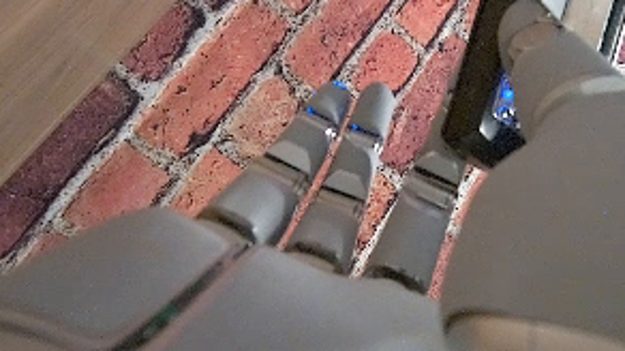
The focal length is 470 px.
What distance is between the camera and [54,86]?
18.00 inches

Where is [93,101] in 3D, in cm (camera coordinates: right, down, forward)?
(-20.3, -6.7, 53.2)

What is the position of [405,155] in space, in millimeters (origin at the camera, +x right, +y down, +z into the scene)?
(115, -23, 572)

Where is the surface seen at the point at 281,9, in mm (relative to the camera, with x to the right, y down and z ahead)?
(-30, -174, 563)

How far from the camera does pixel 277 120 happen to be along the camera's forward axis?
1.814 ft

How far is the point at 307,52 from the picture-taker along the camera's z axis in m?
0.56

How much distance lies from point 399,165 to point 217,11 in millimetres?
254

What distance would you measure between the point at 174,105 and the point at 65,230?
145 mm

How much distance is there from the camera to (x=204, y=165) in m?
0.54

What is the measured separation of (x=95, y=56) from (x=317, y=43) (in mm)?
215

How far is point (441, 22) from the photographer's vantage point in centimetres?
58.8

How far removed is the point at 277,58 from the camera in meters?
0.56

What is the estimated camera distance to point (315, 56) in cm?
56.4

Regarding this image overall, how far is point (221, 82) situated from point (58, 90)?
0.14 meters

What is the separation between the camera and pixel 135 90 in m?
0.54

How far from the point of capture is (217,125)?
1.793 ft
